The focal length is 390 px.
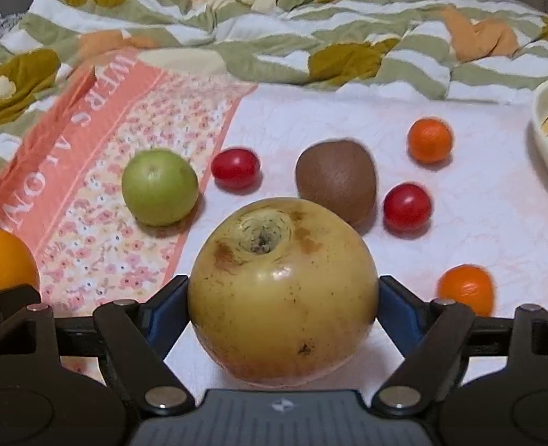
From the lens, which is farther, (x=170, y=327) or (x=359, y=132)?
(x=359, y=132)

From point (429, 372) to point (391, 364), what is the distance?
143 mm

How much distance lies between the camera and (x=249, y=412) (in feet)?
0.187

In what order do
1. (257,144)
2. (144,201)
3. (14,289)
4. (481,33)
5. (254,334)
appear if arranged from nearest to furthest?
(254,334), (14,289), (144,201), (257,144), (481,33)

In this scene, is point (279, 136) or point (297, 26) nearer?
point (279, 136)

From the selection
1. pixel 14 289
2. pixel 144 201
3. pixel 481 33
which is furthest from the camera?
pixel 481 33

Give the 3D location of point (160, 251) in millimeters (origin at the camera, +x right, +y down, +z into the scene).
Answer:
(-75, 20, 256)

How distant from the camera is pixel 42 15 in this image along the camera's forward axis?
86.0 centimetres

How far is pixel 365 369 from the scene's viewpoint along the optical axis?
0.196m

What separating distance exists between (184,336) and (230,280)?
122 mm

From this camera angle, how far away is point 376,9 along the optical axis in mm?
890

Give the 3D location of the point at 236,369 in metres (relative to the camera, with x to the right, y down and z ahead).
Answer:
(-0.012, 0.045, 0.117)

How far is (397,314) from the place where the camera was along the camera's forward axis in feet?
0.367

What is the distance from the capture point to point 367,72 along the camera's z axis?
2.187ft

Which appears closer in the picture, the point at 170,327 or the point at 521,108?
the point at 170,327

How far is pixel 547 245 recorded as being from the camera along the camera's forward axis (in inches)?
9.02

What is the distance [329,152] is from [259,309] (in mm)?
162

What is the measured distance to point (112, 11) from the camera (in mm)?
861

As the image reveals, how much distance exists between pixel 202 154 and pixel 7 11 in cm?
144.1

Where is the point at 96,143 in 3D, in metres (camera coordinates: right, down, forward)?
(-0.163, -0.070, 0.334)

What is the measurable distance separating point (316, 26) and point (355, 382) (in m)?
0.848

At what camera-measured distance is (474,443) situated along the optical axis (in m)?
0.045

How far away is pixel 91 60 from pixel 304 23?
50.9 centimetres
